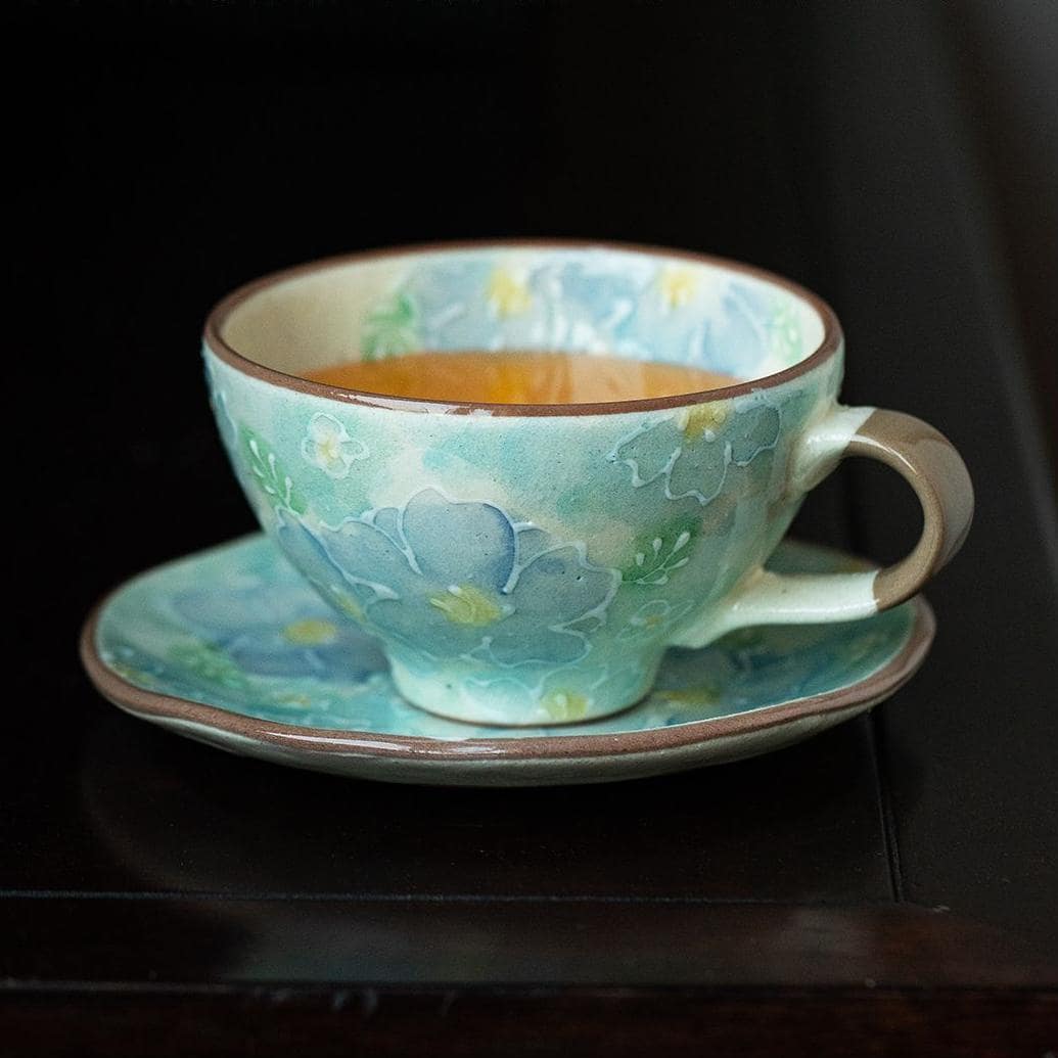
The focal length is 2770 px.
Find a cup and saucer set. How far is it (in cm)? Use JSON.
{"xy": [525, 534], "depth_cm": 44.8}
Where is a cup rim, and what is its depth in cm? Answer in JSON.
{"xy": [483, 407], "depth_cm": 44.1}
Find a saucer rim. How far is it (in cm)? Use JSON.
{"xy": [499, 749], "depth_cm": 44.2}
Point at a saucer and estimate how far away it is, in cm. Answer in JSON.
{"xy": [355, 719], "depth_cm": 48.9}
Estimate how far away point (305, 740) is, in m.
0.448
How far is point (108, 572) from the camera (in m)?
0.569
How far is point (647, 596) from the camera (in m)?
0.466
